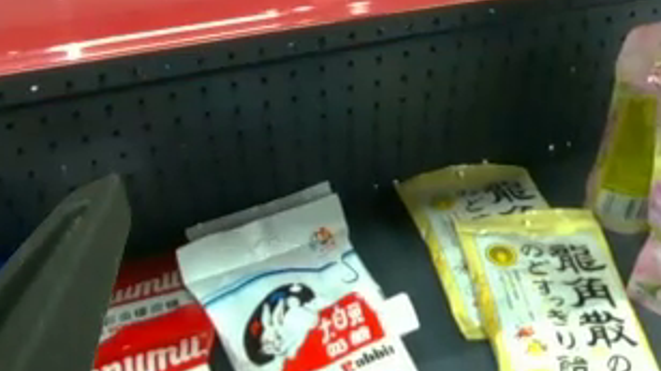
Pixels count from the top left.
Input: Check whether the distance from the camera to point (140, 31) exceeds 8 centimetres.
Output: Yep
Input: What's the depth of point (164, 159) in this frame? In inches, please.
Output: About 23.7 inches.
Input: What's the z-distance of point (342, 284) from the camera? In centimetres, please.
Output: 55.0 centimetres from the camera.
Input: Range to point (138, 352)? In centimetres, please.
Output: About 50.8 centimetres.
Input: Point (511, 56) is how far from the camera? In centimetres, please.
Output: Roughly 64.4 centimetres.
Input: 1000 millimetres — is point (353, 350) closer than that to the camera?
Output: Yep
